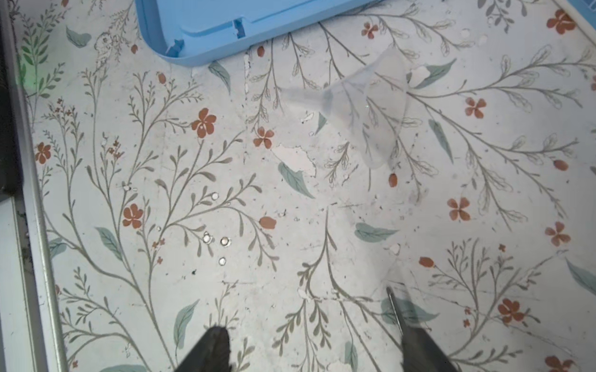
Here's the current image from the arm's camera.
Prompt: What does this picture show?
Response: A worn, floral-patterned surface with a translucent, funnel-like object on it, part of a blue tray at the top, and dark gripper tips at the bottom edge.

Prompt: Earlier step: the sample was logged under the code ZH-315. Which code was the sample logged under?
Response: ZH-315

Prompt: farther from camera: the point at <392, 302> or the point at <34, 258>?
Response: point at <34, 258>

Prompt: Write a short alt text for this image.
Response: View from a gripper over a floral surface with a see-through object and a blue tray.

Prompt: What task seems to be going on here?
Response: Possibly handling small items; the exact task isn't clear

